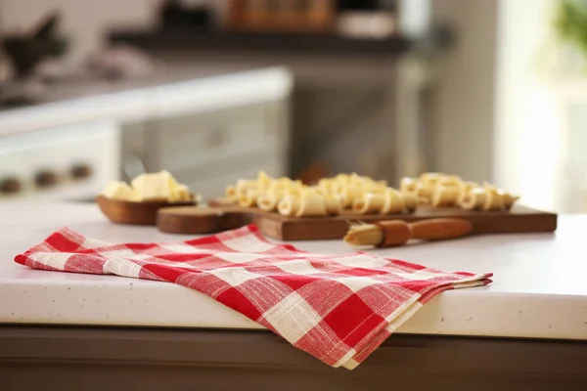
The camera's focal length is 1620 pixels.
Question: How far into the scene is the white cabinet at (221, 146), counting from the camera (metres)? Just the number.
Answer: 4.66

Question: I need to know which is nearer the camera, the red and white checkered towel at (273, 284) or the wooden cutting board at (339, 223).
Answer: red and white checkered towel

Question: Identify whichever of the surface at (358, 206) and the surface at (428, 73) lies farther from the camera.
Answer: surface at (428, 73)

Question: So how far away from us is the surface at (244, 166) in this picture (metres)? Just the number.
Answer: 4.77

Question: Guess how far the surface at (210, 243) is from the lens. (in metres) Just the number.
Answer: 1.87

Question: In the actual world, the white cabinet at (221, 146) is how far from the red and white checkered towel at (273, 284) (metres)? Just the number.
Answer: 3.04

